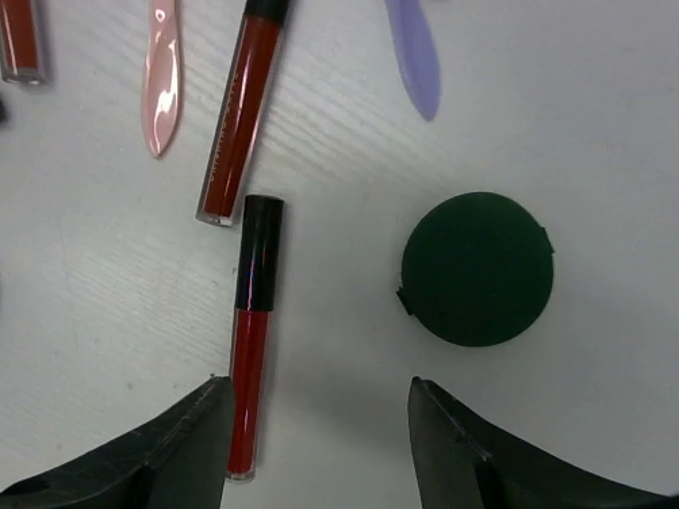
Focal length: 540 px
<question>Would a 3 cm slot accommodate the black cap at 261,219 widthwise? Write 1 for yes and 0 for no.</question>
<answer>1</answer>
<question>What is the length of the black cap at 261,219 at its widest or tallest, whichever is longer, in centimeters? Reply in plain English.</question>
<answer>The longest side of the black cap at 261,219 is approximately 3.9 cm.</answer>
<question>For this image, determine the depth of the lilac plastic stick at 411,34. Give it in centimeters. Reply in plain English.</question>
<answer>The depth of the lilac plastic stick at 411,34 is 17.2 cm.</answer>
